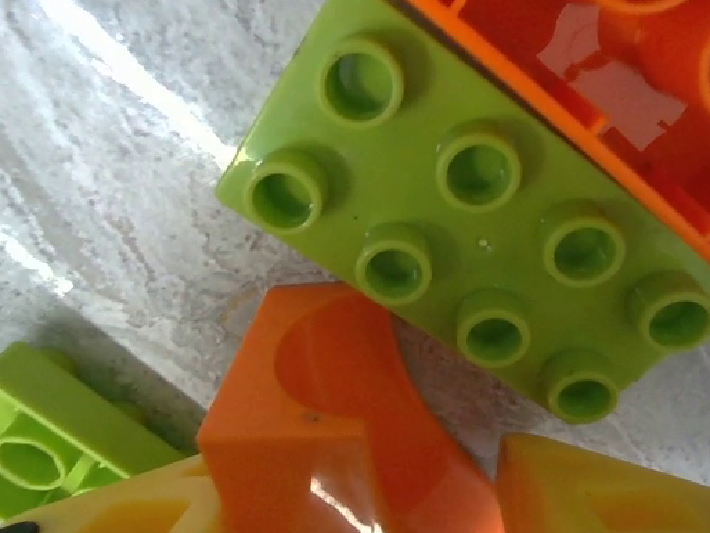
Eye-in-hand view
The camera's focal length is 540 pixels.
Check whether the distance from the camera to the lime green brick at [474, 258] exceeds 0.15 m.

No

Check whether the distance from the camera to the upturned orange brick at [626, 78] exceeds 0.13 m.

No

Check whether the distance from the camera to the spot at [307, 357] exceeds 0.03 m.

Yes

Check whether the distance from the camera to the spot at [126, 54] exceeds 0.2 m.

No

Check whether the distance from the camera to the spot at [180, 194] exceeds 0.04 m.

Yes

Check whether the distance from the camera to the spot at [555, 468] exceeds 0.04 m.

Yes

